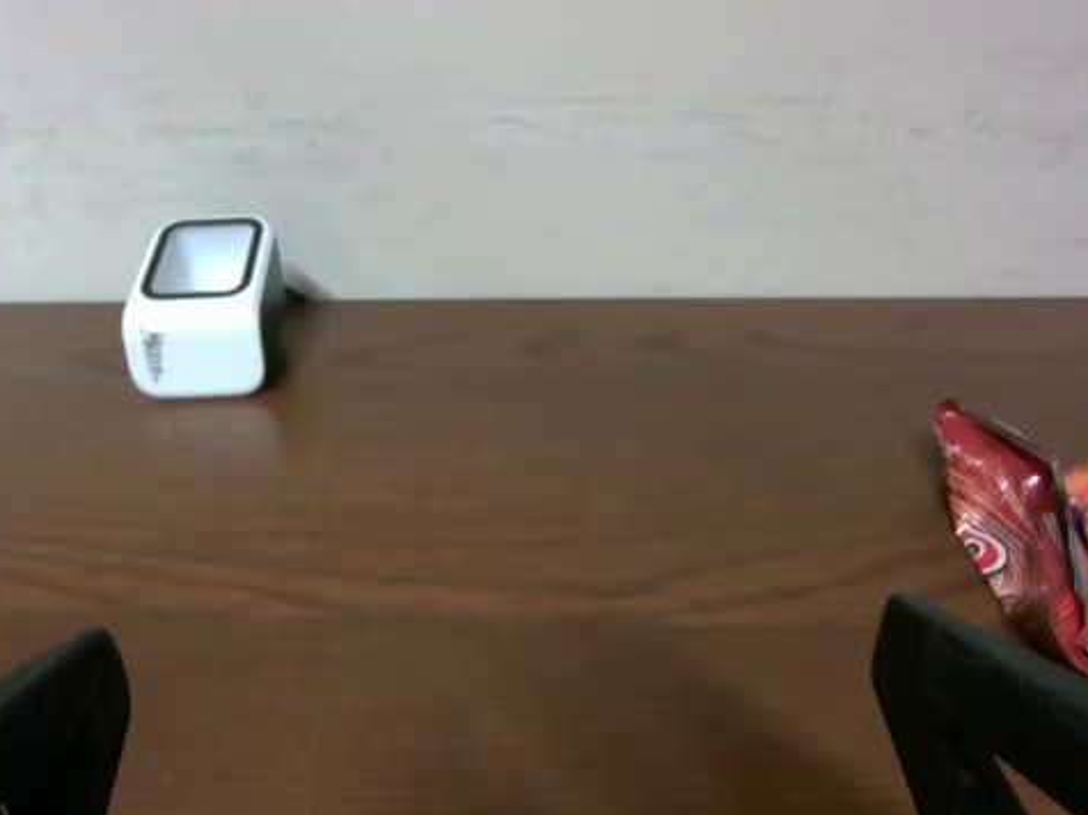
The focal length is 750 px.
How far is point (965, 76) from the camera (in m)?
0.510
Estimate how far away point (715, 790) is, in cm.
25.2
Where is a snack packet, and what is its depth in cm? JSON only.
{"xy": [1015, 516], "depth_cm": 33.7}
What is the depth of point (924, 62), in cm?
50.7
